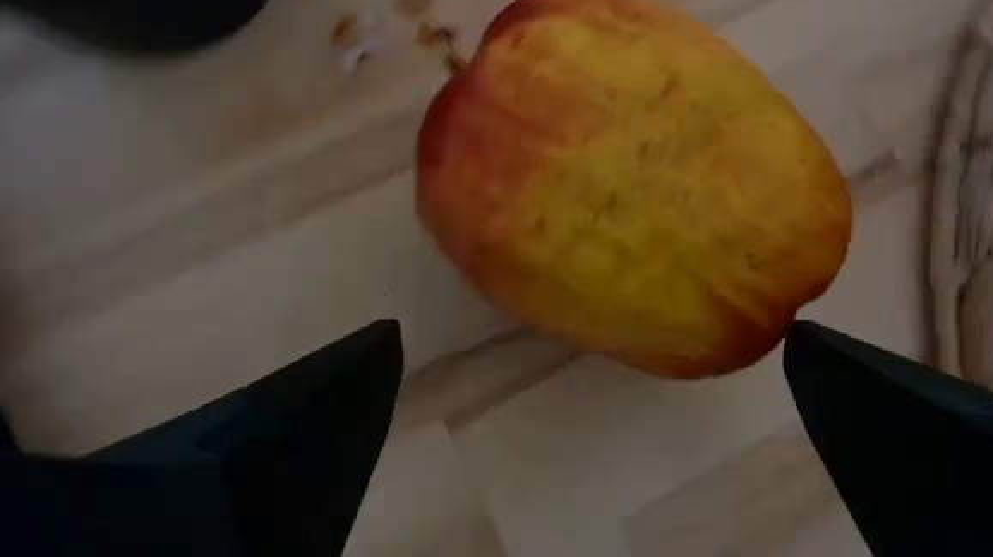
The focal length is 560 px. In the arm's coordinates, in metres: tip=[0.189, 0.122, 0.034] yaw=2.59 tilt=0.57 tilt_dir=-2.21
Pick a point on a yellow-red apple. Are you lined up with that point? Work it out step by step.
Yellow-red apple: at (633, 182)
Spot straight below the gripper: (604, 350)
Offset right in the image ≈ 0.002 m
Offset up in the image ≈ 0.027 m
Image right, in the arm's axes = (cos(yaw), sin(yaw)) = (cos(2.59), sin(2.59)) = (-0.852, 0.524)
Image up, in the arm's axes = (-sin(yaw), cos(yaw)) = (-0.524, -0.852)
Move = offset right × image right + offset up × image up = 0.002 × (-0.852, 0.524) + 0.027 × (-0.524, -0.852) = (-0.016, -0.022) m
Goal = tip + move = (0.189, 0.122) + (-0.016, -0.022) = (0.173, 0.100) m
Distance to move = √((-0.016)² + (-0.022)²) = 0.027 m
Lined up (within 0.02 m)? 0.027 ≥ 0.02, so no
